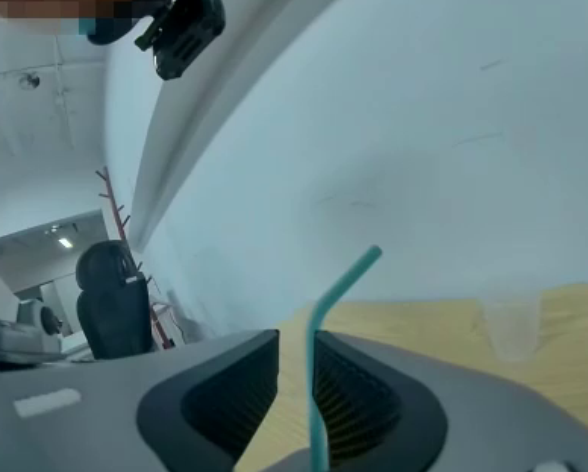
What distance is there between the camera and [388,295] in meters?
0.438

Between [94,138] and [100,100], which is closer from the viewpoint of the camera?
[100,100]

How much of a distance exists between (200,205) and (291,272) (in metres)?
0.527

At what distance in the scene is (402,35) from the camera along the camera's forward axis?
261mm

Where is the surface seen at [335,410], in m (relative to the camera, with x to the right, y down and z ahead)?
(0.018, 0.077, 0.088)

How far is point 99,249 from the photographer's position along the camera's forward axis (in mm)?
680

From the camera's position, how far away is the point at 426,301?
0.383m

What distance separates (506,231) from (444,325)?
168mm

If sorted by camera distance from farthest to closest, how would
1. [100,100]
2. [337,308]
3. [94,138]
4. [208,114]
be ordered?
[94,138] > [100,100] > [208,114] > [337,308]

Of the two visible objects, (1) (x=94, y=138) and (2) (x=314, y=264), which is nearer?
(2) (x=314, y=264)

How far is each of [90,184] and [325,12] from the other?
3959mm

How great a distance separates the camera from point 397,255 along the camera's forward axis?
40.0 cm

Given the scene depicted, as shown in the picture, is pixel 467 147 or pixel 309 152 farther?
pixel 309 152

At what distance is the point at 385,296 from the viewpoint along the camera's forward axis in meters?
0.444

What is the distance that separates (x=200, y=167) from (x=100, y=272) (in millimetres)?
535

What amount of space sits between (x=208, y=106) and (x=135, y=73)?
45.9 centimetres

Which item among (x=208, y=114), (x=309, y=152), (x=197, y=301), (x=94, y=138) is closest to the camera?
(x=309, y=152)

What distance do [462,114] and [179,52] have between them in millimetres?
359

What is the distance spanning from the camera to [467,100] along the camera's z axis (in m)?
0.243

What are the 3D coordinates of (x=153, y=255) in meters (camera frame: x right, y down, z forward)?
(-1.373, 0.208, 2.052)

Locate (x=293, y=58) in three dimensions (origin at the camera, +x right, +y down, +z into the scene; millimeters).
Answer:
(-2, -374, 405)

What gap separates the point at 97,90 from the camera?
185.1 centimetres

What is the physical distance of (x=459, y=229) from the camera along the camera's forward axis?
1.018ft
